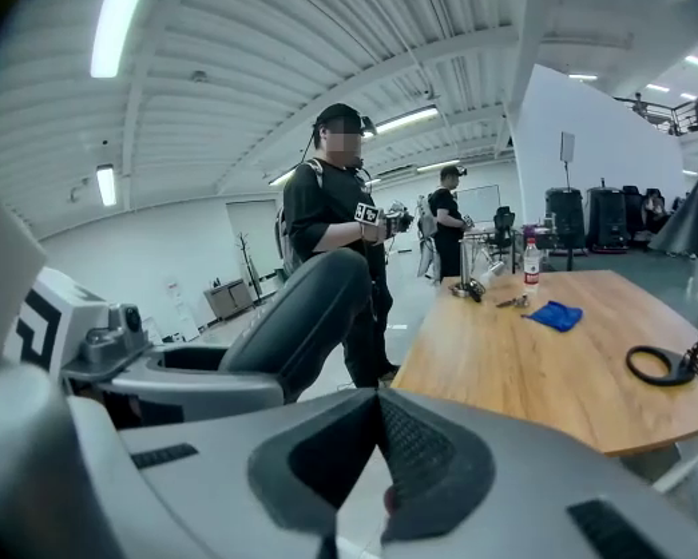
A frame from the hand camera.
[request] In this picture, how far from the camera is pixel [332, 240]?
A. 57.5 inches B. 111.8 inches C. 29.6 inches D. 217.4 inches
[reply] C. 29.6 inches
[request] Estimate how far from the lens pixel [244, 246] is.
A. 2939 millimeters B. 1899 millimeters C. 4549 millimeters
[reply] C. 4549 millimeters
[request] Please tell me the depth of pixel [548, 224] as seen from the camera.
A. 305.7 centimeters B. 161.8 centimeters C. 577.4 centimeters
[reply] B. 161.8 centimeters
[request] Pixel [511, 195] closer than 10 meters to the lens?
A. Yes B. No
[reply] A. Yes
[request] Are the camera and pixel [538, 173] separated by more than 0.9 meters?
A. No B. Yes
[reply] B. Yes
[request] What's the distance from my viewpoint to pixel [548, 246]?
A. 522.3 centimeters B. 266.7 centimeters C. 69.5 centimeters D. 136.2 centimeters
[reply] D. 136.2 centimeters
